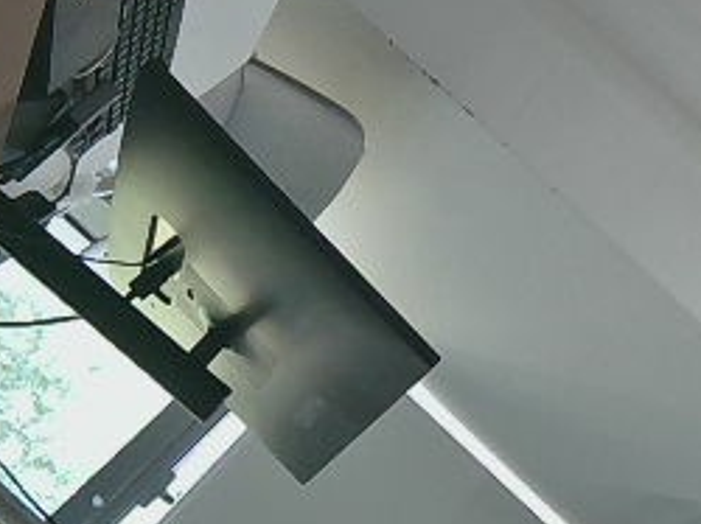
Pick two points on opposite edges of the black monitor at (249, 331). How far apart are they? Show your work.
Actual size ≈ 30.9 cm
Edges: (116, 191), (351, 439)
Apparent size = √((351 - 116)² + (439 - 191)²) = 342 px
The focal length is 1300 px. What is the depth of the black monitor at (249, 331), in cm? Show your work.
Distance = focal length · actual size / apparent size = 1300 · 30.9 / 342 = 117.5 cm
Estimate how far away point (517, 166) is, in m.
2.371
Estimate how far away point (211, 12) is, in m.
1.498
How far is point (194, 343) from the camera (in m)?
1.309
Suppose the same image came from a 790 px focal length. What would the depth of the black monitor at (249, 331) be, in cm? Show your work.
Distance = focal length · actual size / apparent size = 790 · 30.9 / 342 = 71.4 cm
